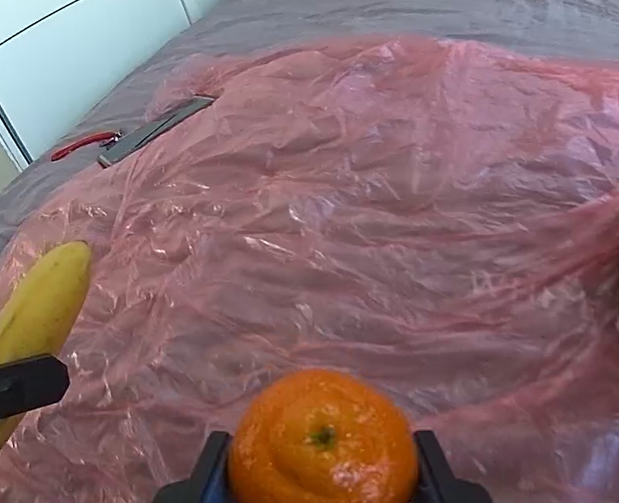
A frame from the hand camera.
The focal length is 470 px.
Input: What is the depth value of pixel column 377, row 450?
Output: Approx. 88 millimetres.
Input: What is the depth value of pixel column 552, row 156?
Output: Approx. 267 millimetres.
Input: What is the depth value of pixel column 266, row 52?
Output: Approx. 589 millimetres.
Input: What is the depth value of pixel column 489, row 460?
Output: Approx. 153 millimetres.
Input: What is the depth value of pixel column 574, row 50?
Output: Approx. 415 millimetres.
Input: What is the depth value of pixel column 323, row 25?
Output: Approx. 647 millimetres.
